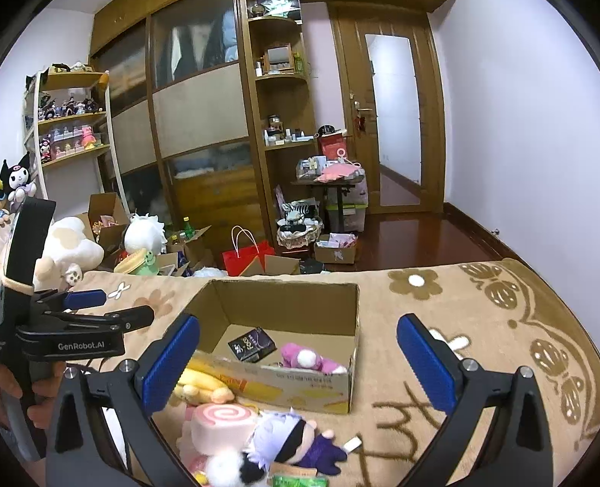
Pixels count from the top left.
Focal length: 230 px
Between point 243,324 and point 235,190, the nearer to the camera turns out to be point 243,324.
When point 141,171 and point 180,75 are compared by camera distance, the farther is point 141,171.
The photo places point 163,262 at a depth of 100.3 centimeters.
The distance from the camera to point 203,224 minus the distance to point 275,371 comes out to 138.1 centimeters.
